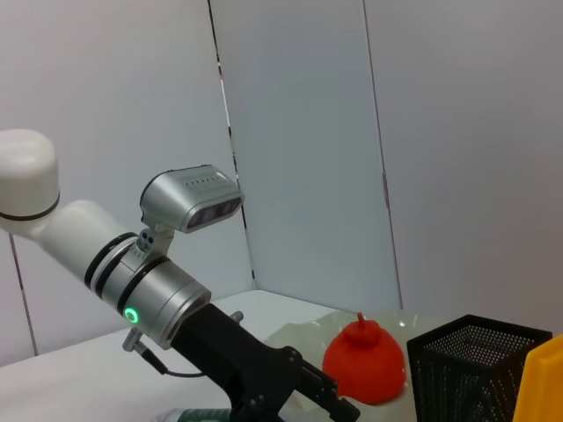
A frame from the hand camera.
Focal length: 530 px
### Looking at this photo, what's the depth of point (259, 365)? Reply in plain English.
Point (259, 365) lies at roughly 41.0 centimeters from the camera.

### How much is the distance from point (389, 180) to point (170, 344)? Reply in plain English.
The vector from point (389, 180) to point (170, 344) has a length of 37.9 centimeters.

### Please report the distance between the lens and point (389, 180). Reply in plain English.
From where the picture was taken, point (389, 180) is about 69.9 centimeters away.

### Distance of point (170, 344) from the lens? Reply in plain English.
Point (170, 344) sits 43.6 centimeters from the camera.

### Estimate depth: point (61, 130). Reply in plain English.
In camera coordinates, point (61, 130) has a depth of 86.0 centimeters.

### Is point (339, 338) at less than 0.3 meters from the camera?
no

